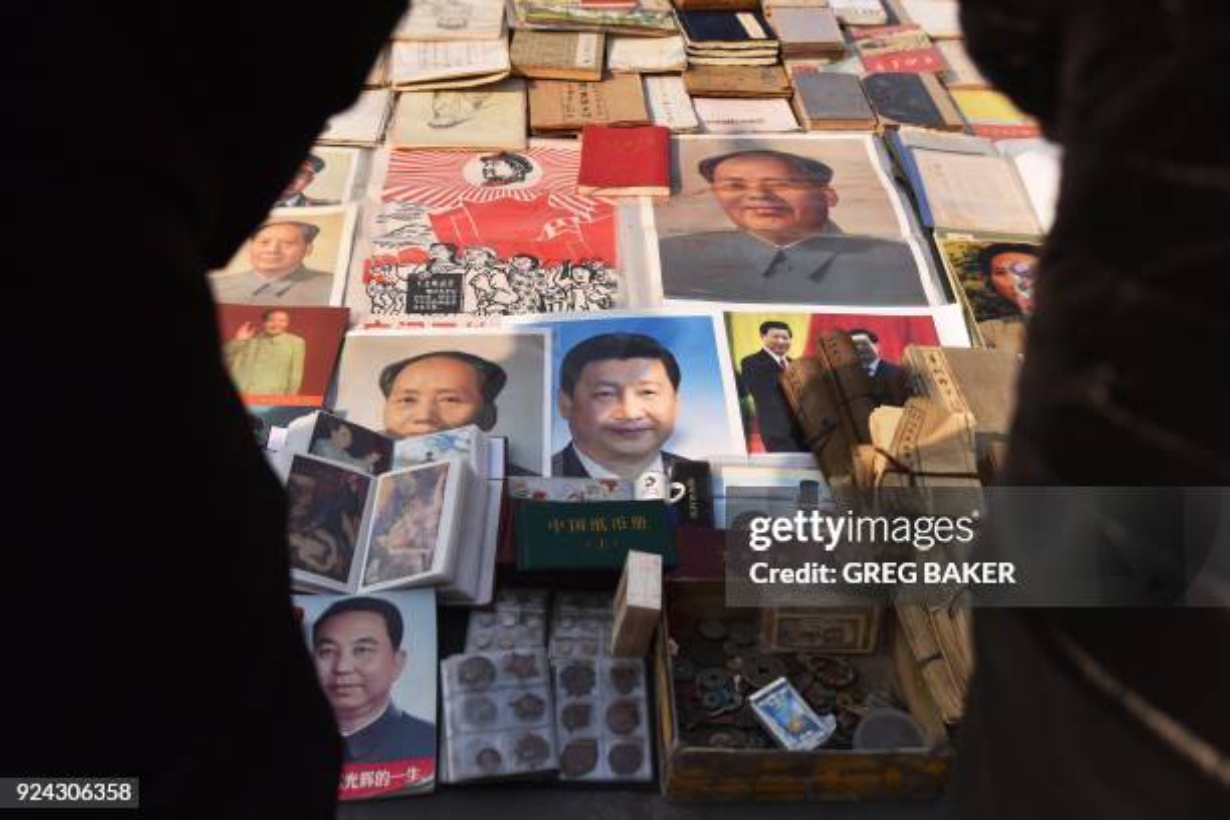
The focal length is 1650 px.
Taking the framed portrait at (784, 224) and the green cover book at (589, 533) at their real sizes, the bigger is the framed portrait.
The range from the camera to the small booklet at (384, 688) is 2.04 m.
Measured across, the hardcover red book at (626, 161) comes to 0.16 m.
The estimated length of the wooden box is 0.35 m.
